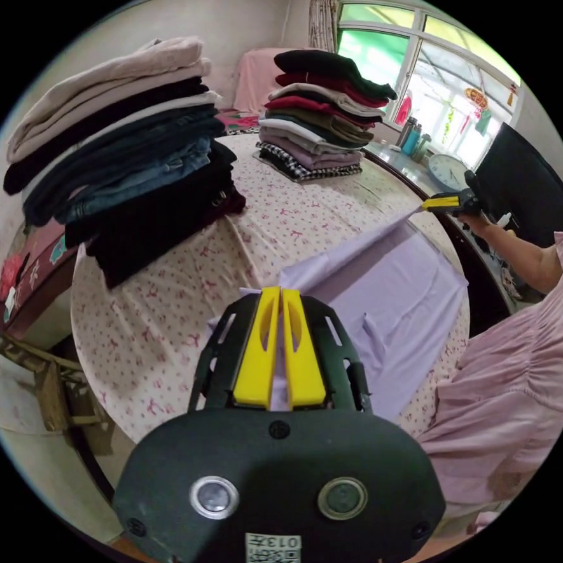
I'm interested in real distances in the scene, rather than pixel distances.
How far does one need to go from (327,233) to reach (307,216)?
7.5 cm

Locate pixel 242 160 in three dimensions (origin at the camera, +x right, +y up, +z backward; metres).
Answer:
(-0.157, 0.487, -0.620)

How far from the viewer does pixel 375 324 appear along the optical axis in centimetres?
32.9

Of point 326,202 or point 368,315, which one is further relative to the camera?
point 326,202

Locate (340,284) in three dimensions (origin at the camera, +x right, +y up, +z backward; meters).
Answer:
(0.126, -0.006, -0.374)

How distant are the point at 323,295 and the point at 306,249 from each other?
0.124m

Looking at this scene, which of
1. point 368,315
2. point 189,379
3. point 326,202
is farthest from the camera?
point 326,202

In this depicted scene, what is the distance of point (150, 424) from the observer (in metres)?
0.196

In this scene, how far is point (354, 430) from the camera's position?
0.042 meters

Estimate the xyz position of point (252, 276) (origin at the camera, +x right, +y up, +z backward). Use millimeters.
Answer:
(-59, 11, -364)

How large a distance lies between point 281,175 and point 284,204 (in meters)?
0.178

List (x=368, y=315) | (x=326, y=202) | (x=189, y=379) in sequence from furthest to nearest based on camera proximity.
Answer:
1. (x=326, y=202)
2. (x=368, y=315)
3. (x=189, y=379)

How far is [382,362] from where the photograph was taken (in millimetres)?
294

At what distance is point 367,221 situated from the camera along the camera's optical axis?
51.6 centimetres

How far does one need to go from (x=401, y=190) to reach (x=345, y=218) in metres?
0.515

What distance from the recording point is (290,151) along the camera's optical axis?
1.814 feet

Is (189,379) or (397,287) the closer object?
(189,379)

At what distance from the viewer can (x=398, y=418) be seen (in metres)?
0.243

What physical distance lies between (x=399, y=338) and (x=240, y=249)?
40.2 centimetres

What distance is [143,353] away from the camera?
10.16 inches

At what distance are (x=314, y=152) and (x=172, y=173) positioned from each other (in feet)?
1.465

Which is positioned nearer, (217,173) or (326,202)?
(217,173)

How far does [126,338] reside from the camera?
263 millimetres
